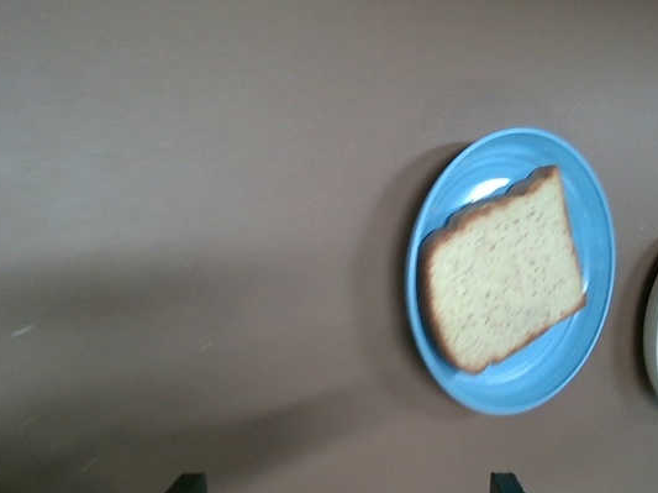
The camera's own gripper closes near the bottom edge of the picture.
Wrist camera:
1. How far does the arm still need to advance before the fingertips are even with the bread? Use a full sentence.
Ignoring sideways offset, the bread is ahead of the fingertips along the tool axis by 0.168 m.
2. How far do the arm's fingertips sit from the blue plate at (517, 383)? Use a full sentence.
Right now, the blue plate at (517, 383) is 0.228 m from the gripper tips.
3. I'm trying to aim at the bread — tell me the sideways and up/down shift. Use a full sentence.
To line the gripper up with the bread, it should move 0.093 m right and 0.064 m up.
